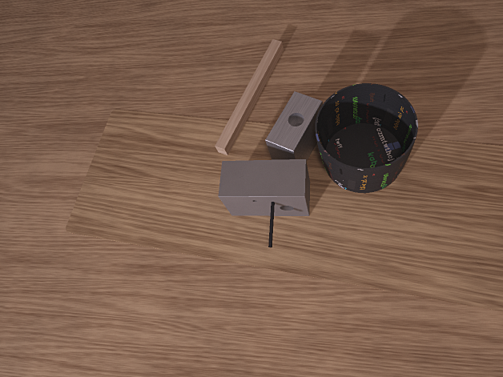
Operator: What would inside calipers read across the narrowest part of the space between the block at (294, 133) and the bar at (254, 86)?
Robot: 6.9 cm
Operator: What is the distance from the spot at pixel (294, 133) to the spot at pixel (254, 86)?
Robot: 14.1 cm
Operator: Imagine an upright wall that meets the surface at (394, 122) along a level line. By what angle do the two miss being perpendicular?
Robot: 85°
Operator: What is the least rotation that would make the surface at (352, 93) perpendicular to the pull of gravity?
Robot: 89°
